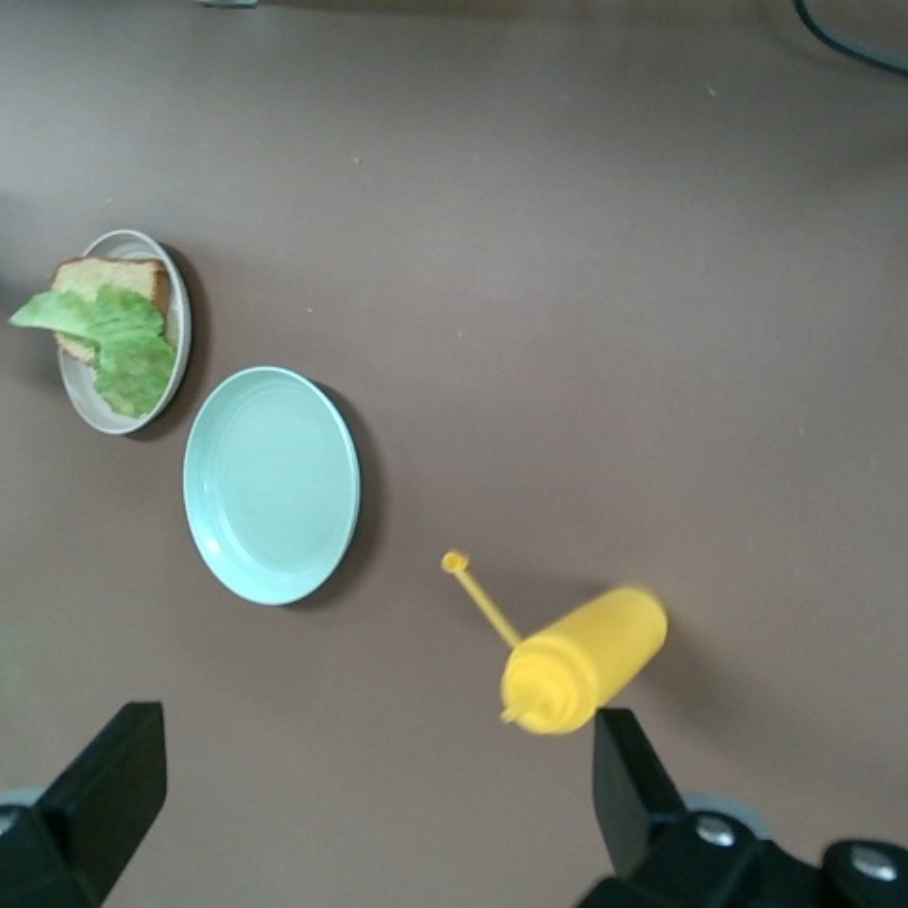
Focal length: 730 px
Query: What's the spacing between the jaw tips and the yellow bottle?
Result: Distance is 190 millimeters.
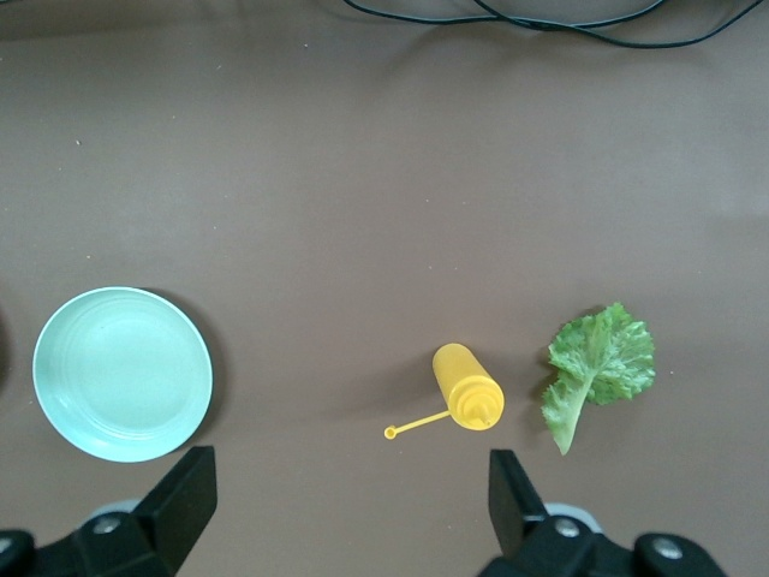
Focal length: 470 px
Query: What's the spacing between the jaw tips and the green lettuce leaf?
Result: Distance is 432 millimeters.
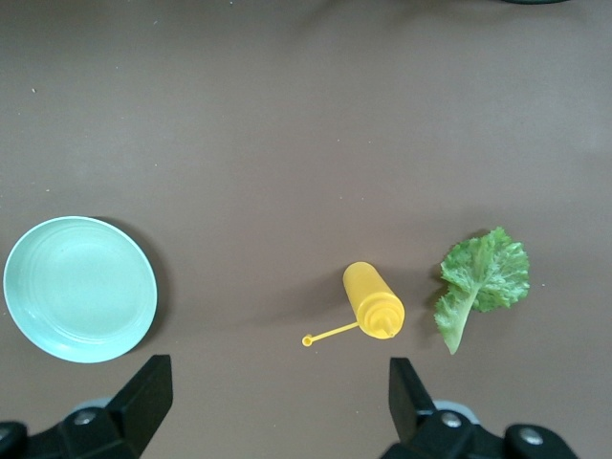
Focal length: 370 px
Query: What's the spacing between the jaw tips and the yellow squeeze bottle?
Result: Distance is 215 millimeters.
